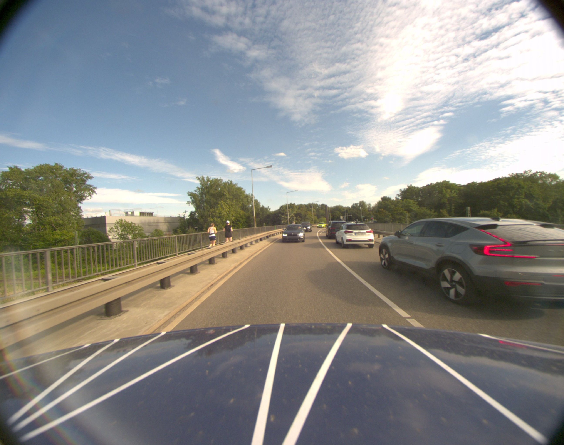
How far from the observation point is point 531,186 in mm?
65955

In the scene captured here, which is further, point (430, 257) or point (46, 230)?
point (46, 230)

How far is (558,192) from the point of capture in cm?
6888

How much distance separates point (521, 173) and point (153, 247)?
115 m

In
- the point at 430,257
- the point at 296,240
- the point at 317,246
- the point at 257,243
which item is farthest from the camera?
the point at 296,240

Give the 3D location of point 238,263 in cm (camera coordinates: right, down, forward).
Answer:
(-180, 156, 803)

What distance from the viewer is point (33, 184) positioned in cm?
6290

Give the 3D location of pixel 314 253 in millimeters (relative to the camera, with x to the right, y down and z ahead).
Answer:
(1649, 1543, 10569)

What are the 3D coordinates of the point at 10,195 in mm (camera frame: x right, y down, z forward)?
(-80116, -8599, 58243)

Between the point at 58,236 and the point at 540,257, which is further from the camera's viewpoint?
the point at 58,236

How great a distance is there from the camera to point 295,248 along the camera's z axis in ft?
41.9

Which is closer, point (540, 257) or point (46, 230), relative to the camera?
point (540, 257)

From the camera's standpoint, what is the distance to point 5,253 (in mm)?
57018

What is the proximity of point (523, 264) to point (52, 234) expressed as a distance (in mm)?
92639

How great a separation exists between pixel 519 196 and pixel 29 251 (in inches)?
6022

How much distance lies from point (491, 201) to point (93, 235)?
424 ft

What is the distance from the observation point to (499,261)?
2.91 metres

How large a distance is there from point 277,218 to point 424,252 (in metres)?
65.4

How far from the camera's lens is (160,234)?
58224mm

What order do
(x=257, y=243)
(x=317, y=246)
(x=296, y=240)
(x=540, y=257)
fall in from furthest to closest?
(x=296, y=240)
(x=257, y=243)
(x=317, y=246)
(x=540, y=257)

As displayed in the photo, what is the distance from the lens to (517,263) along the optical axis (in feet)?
9.11

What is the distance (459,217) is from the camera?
71411 mm

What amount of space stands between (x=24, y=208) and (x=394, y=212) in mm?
116071
